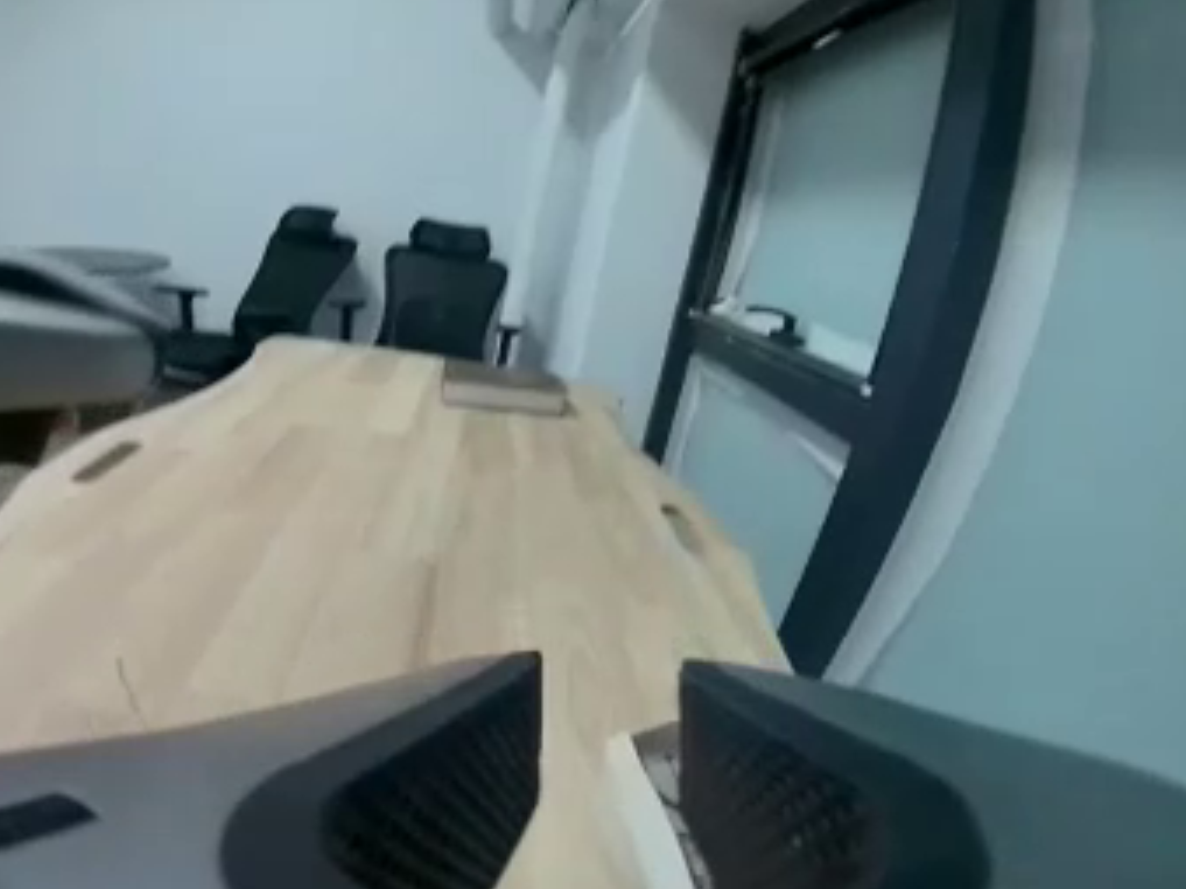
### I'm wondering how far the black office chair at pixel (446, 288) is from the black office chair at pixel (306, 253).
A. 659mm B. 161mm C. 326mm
A

